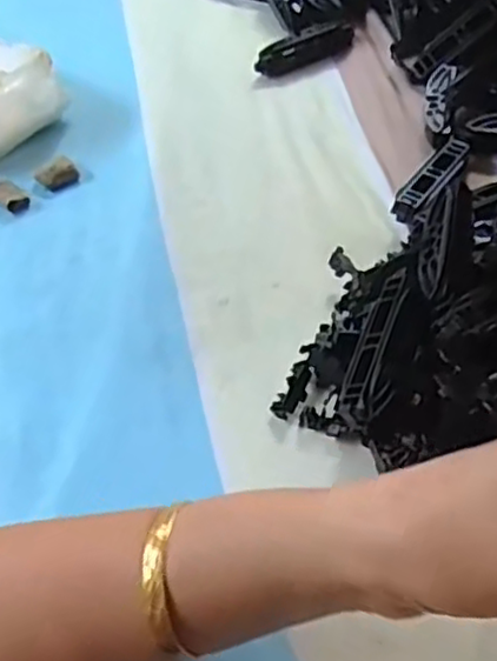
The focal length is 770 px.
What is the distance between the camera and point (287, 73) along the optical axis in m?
0.566

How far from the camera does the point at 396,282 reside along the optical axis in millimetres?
367

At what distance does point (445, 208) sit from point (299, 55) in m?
0.241

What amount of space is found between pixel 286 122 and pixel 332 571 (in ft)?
1.207

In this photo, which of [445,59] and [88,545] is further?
[445,59]

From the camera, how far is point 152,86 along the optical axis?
1.853 feet

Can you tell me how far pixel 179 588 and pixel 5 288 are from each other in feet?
0.845

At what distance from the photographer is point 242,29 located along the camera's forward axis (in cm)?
61.0

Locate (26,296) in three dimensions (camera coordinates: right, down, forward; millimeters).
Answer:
(-125, -18, 443)

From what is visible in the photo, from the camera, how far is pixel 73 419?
0.386 meters

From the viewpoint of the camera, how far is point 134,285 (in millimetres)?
442

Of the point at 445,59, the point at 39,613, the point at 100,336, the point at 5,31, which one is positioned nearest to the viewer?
the point at 39,613

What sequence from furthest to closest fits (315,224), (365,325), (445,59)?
(445,59) → (315,224) → (365,325)

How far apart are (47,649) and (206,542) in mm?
73

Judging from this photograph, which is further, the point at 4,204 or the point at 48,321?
the point at 4,204

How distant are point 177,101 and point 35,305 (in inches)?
7.75

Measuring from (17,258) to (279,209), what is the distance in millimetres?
159

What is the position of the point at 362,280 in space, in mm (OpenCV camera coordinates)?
(57, -25, 392)

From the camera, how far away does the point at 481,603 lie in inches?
8.56

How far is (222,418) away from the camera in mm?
377

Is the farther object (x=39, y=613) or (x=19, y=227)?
(x=19, y=227)

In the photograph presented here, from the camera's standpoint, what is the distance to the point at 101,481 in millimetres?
364

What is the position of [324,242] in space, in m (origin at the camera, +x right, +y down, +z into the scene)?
(0.044, -0.051, 0.453)
